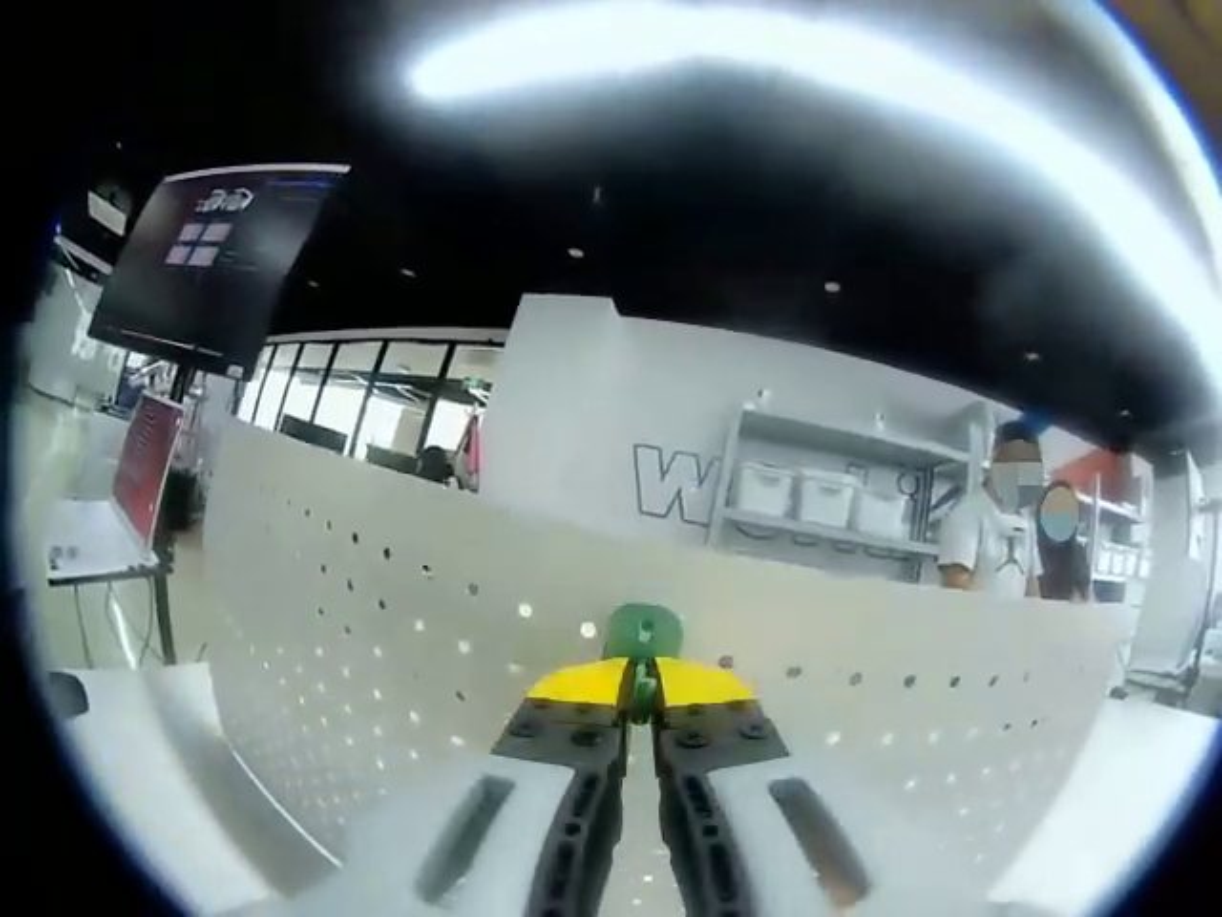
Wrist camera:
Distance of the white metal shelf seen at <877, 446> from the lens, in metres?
About 2.006 m
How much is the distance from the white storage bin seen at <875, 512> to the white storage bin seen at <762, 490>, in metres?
About 0.633 m
